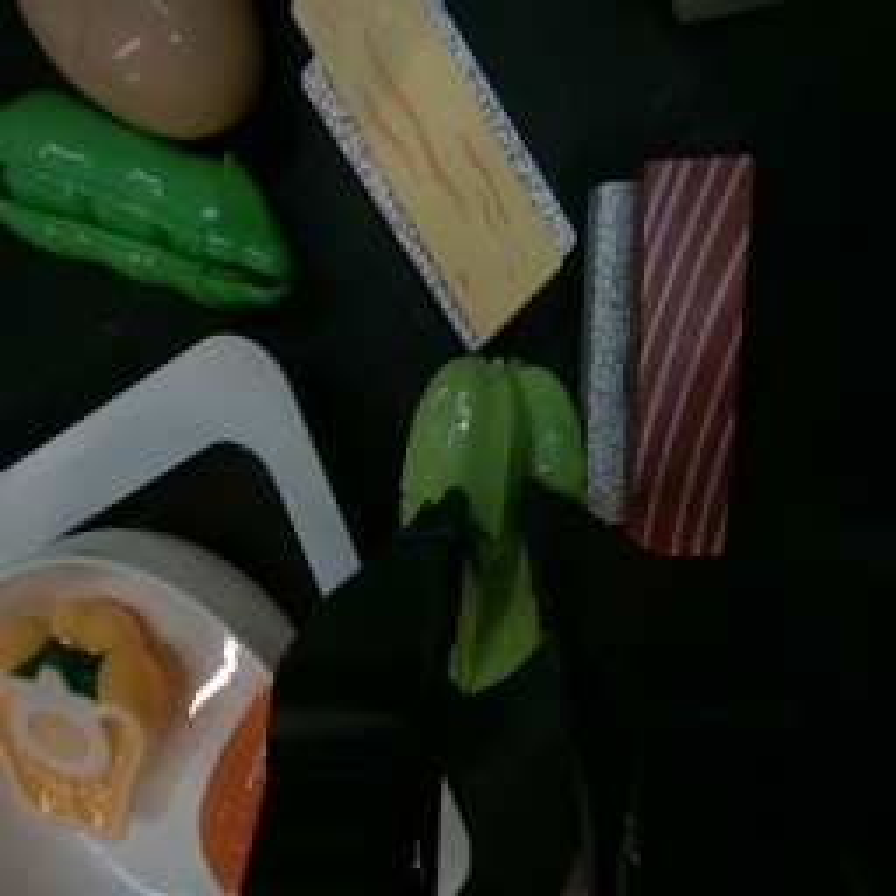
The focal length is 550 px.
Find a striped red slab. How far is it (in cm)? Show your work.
Pixel: (691, 211)
Edge pixels: (634, 351), (736, 356)
Size in the image = √((736 - 634)² + (356 - 351)²) = 102 px
Physical size ≈ 2.5 cm
Distance = focal length × physical size / size in the image = 550 × 2.5 / 102 = 13.5 cm
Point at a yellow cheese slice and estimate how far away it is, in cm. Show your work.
Pixel: (386, 64)
Edge pixels: (387, 173), (484, 117)
Size in the image = √((484 - 387)² + (173 - 117)²) = 112 px
Physical size ≈ 2.5 cm
Distance = focal length × physical size / size in the image = 550 × 2.5 / 112 = 12.3 cm
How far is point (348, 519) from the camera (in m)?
0.156
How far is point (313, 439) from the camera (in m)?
0.150
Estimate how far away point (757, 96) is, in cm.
14.9
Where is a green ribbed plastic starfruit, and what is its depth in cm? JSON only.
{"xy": [481, 428], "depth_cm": 13.6}
